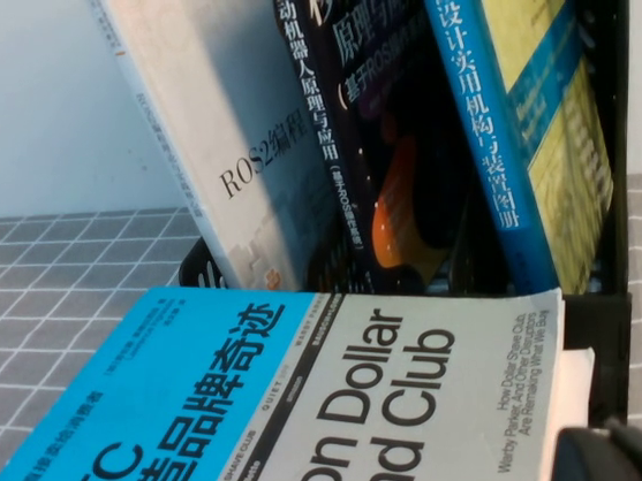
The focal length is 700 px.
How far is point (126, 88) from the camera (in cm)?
65.5
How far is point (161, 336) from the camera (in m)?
0.367
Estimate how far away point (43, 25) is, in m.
0.629
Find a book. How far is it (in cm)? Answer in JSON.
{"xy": [240, 420], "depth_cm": 31.2}
